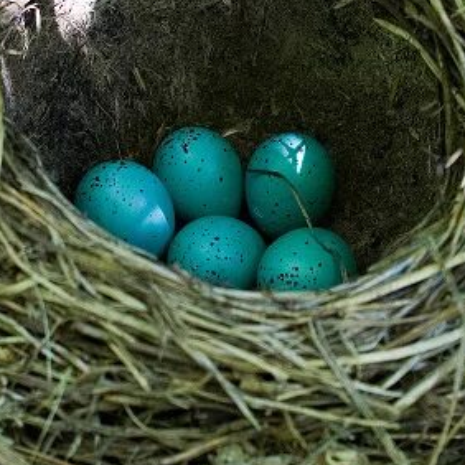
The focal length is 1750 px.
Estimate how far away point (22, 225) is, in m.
0.364
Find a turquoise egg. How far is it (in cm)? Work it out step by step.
Location: (289, 183)
Edges: (269, 236), (305, 136)
Apparent size = sqrt((305 - 269)**2 + (236 - 136)**2) = 106 px
Actual size ~ 2.8 cm
Depth = focal length * actual size / apparent size = 1750 * 2.8 / 106 = 46.2 cm
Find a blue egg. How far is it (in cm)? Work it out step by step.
Location: (305, 261)
Edges: (258, 269), (353, 253)
Apparent size = sqrt((353 - 258)**2 + (269 - 253)**2) = 96 px
Actual size ~ 2.4 cm
Depth = focal length * actual size / apparent size = 1750 * 2.4 / 96 = 43.8 cm
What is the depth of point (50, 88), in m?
0.438
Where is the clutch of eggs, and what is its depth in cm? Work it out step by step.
Location: (216, 206)
Edges: (81, 183), (348, 246)
Apparent size = sqrt((348 - 81)**2 + (246 - 183)**2) = 274 px
Actual size ~ 7.1 cm
Depth = focal length * actual size / apparent size = 1750 * 7.1 / 274 = 45.3 cm
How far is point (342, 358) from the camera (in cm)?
34.9
